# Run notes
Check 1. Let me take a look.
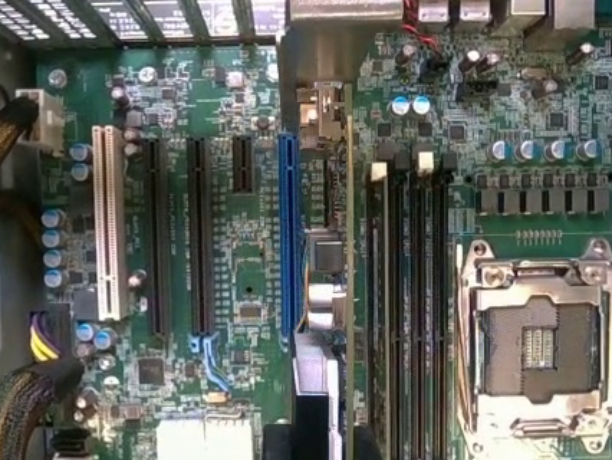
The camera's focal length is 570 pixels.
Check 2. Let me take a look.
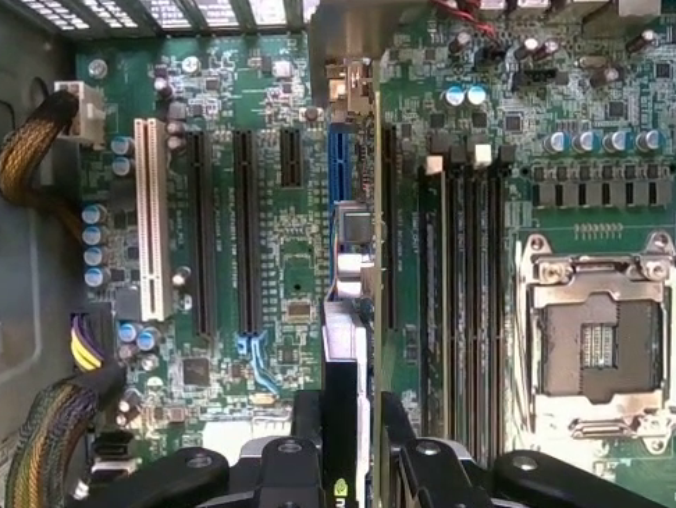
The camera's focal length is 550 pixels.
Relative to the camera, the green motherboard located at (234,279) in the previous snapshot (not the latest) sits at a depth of 26.0 cm.
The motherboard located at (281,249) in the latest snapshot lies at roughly 24.3 cm from the camera.
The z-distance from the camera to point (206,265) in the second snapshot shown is 24.0 cm.
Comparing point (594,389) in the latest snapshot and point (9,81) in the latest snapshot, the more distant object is point (594,389) in the latest snapshot.
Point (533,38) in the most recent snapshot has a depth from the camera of 23.9 cm.
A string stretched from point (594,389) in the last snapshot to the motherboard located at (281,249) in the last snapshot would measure 15.4 cm.
